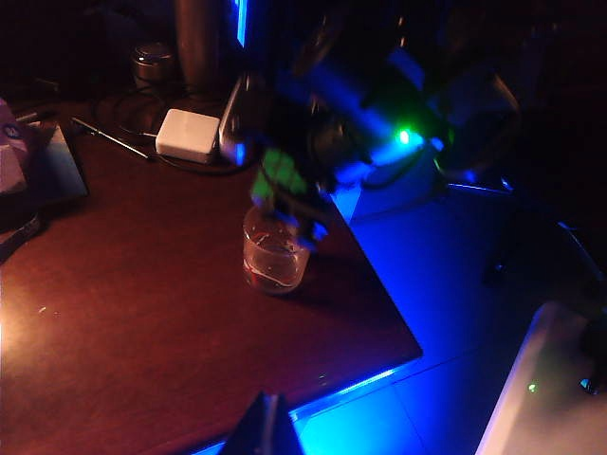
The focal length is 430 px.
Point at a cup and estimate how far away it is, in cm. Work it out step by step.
Pixel: (275, 261)
Edge pixels: (244, 250), (308, 250)
Apparent span = 308 - 244 = 64 px
Actual span: about 7.0 cm
Distance = focal length * actual span / apparent span = 430 * 7.0 / 64 = 47.0 cm
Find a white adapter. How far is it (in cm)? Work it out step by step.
Pixel: (186, 135)
Edge pixels: (160, 130), (212, 141)
Apparent span = sqrt((212 - 160)^2 + (141 - 130)^2) = 53 px
Actual span: about 7.5 cm
Distance = focal length * actual span / apparent span = 430 * 7.5 / 53 = 60.8 cm
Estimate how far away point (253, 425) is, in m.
0.086
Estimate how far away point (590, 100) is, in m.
0.273
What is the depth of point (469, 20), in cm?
28.7
